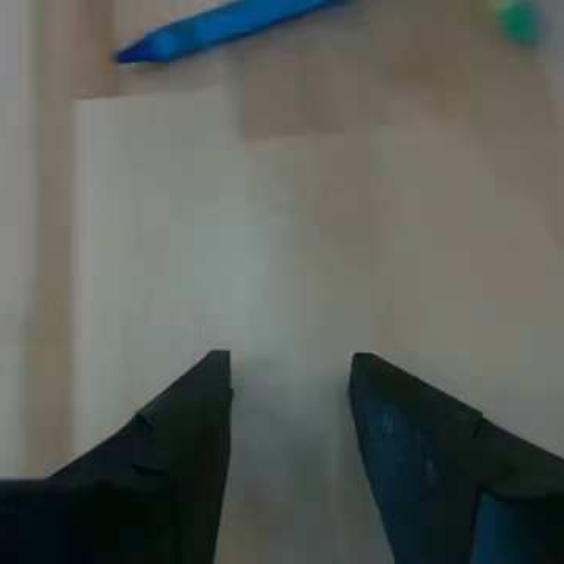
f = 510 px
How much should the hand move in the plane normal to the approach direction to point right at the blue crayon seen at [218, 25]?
Go 1.9 centimeters to the left and 7.5 centimeters up.

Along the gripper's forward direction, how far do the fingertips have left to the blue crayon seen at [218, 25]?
5.9 centimeters forward.

